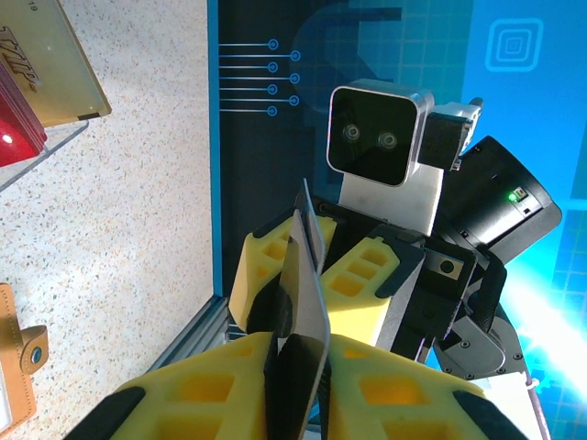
1. Suppose the planner mirrors the frame horizontally. Which side, right or left, holds the beige card at [46, 55]?
right
2. If a depth map placed the red card at [14, 128] at the distance where the black credit card at [307, 276] really is, would the mapped distance for the red card at [14, 128] be too low or too high?
too low
3. A scanner reads this picture one horizontal line at a time, beginning with the top line. Which of the red card at [14, 128] or the black credit card at [307, 276] does it reach first?
the red card
4. If a spotlight sweeping sideways lit the beige card at [46, 55] first and then the black credit card at [307, 276], which way was it moving, right or left?
right
5. From the camera's angle, does the black credit card at [307, 276] head right if it's pushed at the red card at [14, 128]?
no
6. If the gripper must move away from the red card at [14, 128], should it shift right or left in this view?
right
